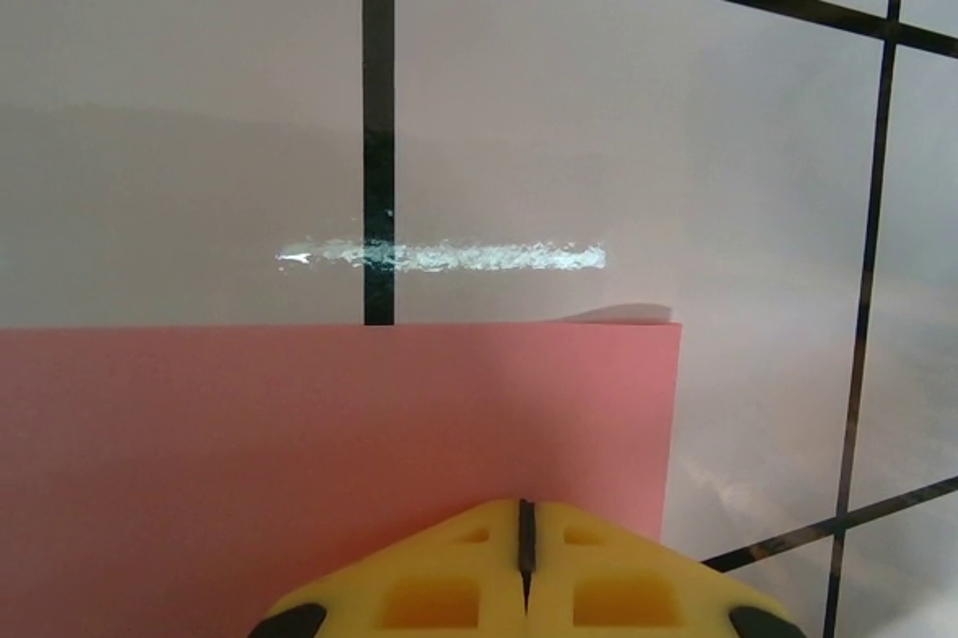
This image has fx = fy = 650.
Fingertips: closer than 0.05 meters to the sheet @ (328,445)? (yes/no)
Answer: yes
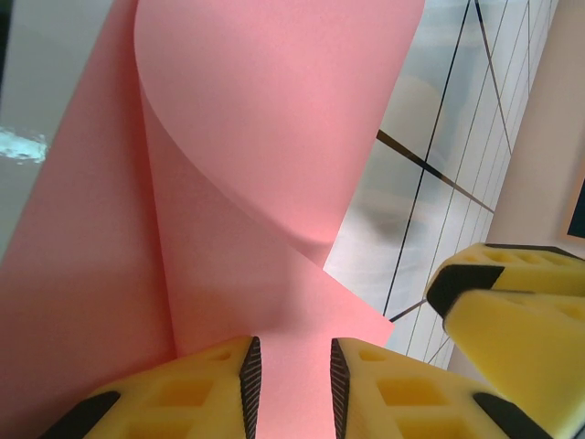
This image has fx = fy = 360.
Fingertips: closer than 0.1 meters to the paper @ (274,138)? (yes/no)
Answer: yes
